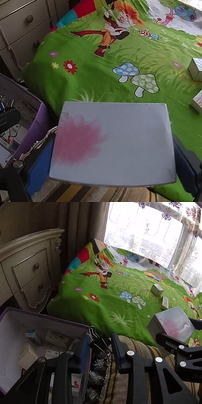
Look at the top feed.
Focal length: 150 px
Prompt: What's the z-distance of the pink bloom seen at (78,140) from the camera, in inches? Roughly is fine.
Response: 4 in.

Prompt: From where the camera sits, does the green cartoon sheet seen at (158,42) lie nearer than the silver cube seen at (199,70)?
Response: No.

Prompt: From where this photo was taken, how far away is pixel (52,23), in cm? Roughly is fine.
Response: 52 cm.

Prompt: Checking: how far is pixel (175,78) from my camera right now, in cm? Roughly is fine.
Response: 27 cm.

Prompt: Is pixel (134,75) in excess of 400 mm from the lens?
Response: No.

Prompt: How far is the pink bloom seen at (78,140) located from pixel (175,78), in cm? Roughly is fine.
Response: 26 cm.

